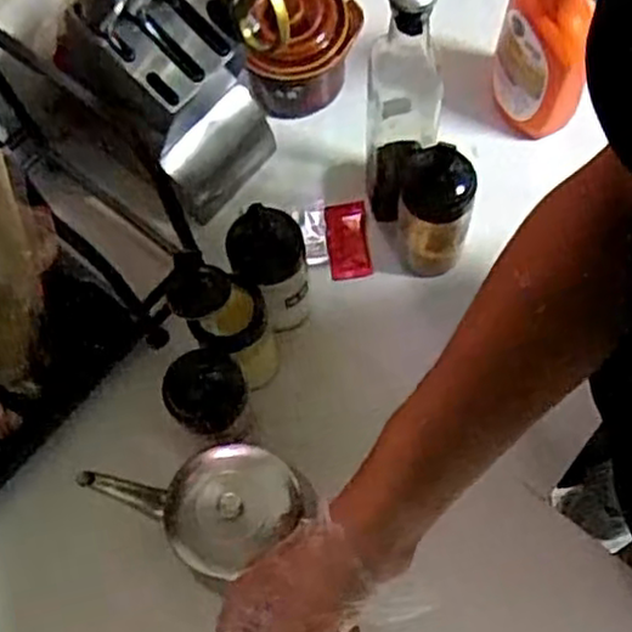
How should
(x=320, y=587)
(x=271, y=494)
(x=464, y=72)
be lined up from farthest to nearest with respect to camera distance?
(x=464, y=72), (x=271, y=494), (x=320, y=587)

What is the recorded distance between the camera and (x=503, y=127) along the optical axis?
804 millimetres

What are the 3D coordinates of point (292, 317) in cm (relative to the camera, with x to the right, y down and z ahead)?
(-2.2, 0.3, 74.1)

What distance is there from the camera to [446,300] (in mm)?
778

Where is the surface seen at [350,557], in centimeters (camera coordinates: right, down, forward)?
(1.7, 11.9, 37.6)

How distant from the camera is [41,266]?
0.638 metres

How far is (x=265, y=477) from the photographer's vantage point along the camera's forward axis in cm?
57.0

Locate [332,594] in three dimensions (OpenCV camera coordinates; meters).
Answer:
(0.008, 0.135, 0.368)

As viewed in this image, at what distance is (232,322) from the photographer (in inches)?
24.51

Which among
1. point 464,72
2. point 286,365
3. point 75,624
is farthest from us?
point 464,72

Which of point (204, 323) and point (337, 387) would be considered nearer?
point (204, 323)

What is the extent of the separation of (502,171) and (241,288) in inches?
12.44

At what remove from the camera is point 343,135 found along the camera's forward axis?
865 millimetres

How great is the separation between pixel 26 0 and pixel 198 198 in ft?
0.711

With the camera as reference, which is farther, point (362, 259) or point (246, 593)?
point (362, 259)

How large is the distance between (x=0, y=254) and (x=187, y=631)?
347 millimetres

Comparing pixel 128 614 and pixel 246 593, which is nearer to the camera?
pixel 246 593

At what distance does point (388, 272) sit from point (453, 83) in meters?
0.209

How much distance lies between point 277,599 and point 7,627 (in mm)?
379

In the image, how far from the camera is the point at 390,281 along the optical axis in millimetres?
764

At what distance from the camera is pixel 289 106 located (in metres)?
0.814

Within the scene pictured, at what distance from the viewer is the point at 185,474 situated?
0.559 meters

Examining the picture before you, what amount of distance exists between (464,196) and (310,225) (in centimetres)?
17.4
